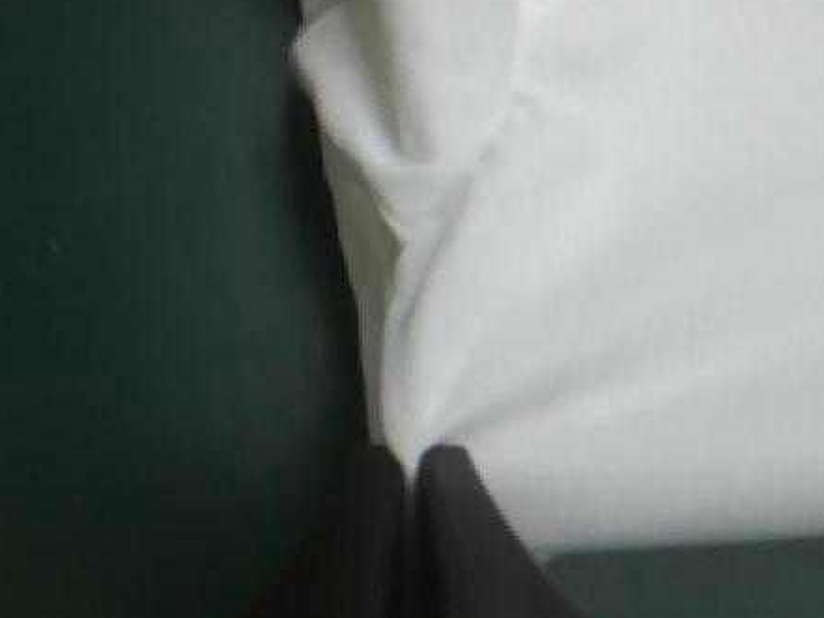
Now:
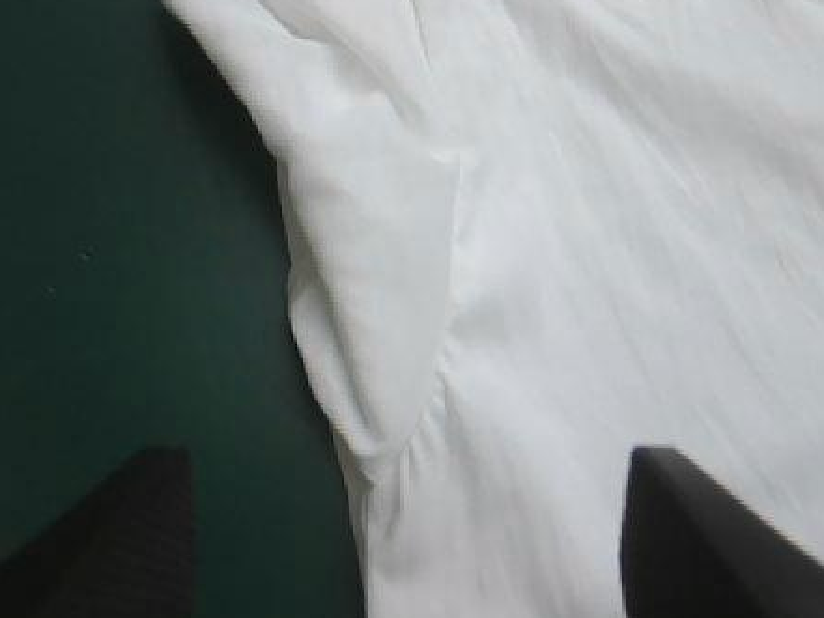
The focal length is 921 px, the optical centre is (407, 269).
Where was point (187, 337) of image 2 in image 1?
[193, 366]
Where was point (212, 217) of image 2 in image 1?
[240, 192]
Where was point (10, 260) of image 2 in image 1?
out of view
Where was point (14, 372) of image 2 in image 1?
out of view
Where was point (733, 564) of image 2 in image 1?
on the gripper
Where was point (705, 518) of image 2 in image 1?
on the gripper
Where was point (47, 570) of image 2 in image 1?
on the gripper
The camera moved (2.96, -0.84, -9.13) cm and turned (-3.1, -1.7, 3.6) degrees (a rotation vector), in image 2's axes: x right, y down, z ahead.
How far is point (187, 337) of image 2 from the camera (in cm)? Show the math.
In image 1: (193, 366)
Lens distortion: small
With the camera's turn undone = (193, 366) rotated by (3.1, 1.7, -3.6) degrees = (227, 328)
Disparity in x = 227 - 187 = 40 px
Pixels from centre = 227 - 407 = -180 px
Depth = (focal length × move right - pixels from centre × move ahead) / disparity = (921 × 2.96 - (-180) × (-9.13)) / 40 = (2726.16 - 1643.4) / 40 = 1082.76 / 40 = 27.1 cm
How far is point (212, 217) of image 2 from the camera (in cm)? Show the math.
In image 1: (240, 192)
Lens distortion: small
With the camera's turn undone = (240, 192) rotated by (3.1, 1.7, -3.6) degrees = (261, 152)
Disparity in y = 152 - 217 = -65 px
Pixels from centre = 152 - 269 = -117 px
Depth = (focal length × move down - pixels from centre × move ahead) / disparity = (921 × (-0.84) - (-117) × (-9.13)) / (-65) = (-773.64 - 1068.21) / (-65) = -1841.85 / (-65) = 28.3 cm
